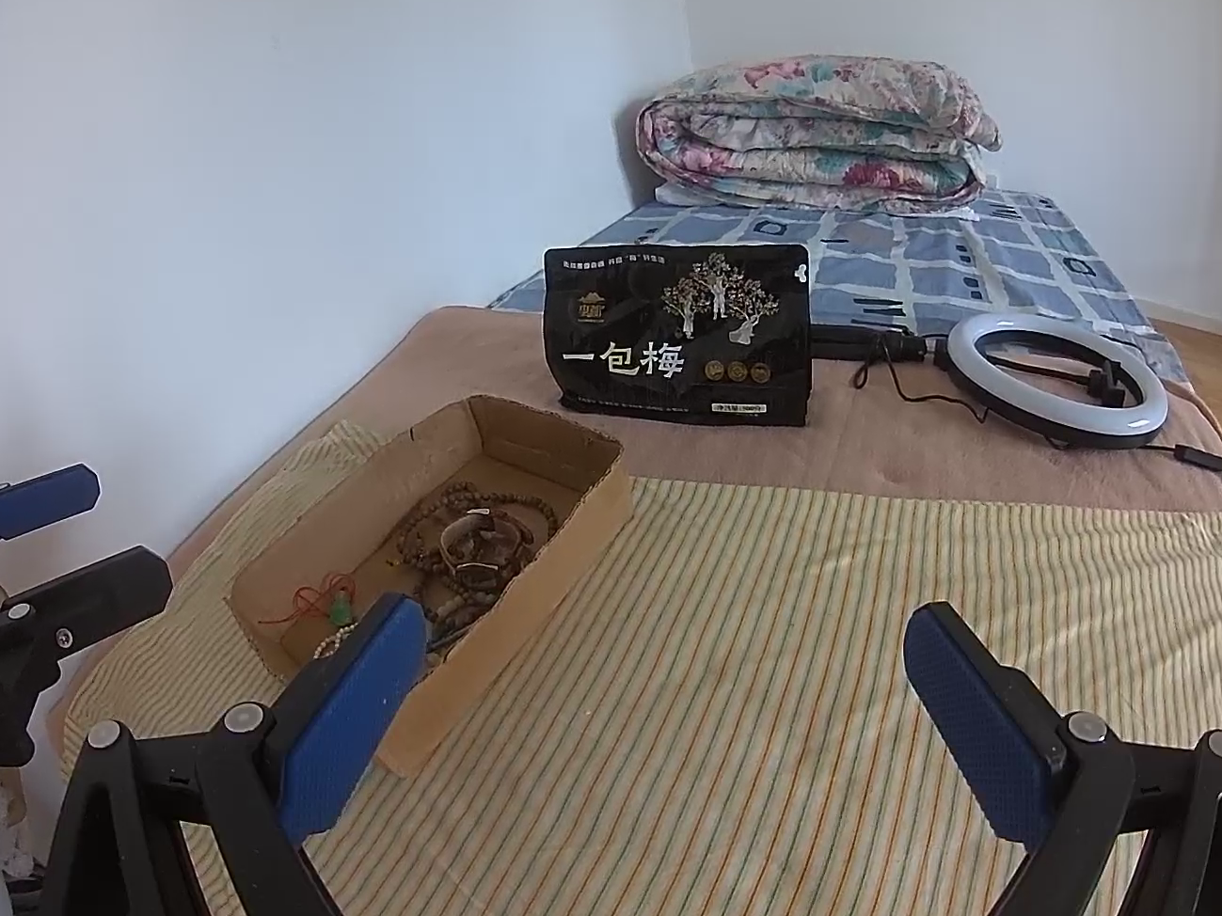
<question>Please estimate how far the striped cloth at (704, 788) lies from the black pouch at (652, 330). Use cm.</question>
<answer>36.4</answer>
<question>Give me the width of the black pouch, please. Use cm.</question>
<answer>15.2</answer>
